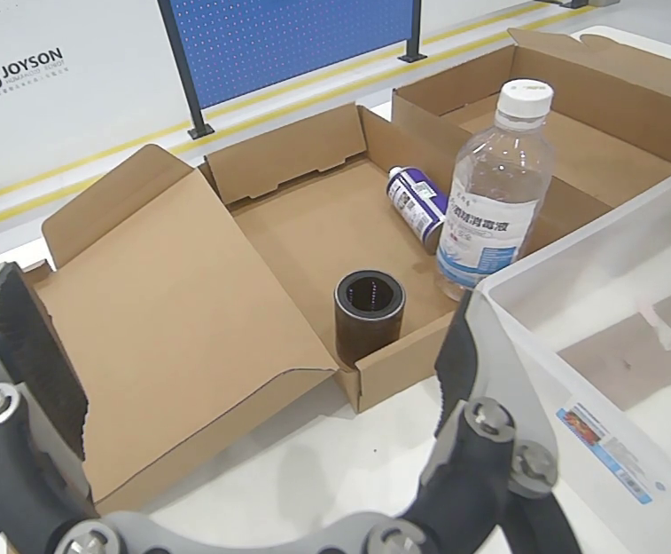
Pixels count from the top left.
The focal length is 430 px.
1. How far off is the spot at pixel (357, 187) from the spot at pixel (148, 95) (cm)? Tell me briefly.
Roughly 210.7 centimeters in a straight line.
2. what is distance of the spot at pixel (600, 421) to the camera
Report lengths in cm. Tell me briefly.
25.2 centimeters from the camera.
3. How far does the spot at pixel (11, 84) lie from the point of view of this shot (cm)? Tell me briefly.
Roughly 174.6 centimeters.
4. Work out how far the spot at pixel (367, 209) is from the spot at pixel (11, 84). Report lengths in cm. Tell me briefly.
Best guess: 219.3 centimeters.
